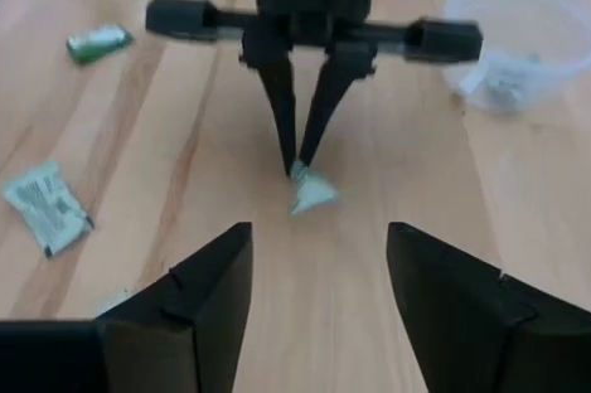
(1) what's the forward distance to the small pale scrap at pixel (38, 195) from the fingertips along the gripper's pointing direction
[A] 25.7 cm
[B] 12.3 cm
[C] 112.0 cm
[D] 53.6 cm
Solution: [B] 12.3 cm
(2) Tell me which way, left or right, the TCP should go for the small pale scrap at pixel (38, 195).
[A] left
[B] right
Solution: [A] left
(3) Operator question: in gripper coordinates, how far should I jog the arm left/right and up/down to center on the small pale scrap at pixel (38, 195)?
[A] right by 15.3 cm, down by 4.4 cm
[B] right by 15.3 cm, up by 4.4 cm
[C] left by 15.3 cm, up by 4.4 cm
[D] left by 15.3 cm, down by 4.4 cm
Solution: [D] left by 15.3 cm, down by 4.4 cm
